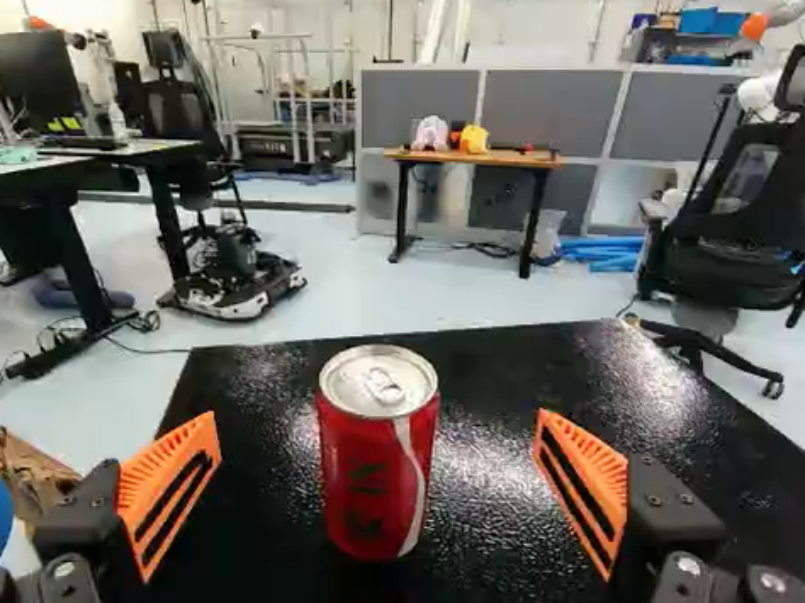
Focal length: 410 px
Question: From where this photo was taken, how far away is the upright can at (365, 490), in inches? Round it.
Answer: Approx. 8 in

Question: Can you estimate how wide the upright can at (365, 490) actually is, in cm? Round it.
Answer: Approx. 5 cm

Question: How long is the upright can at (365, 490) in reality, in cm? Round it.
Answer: Approx. 11 cm

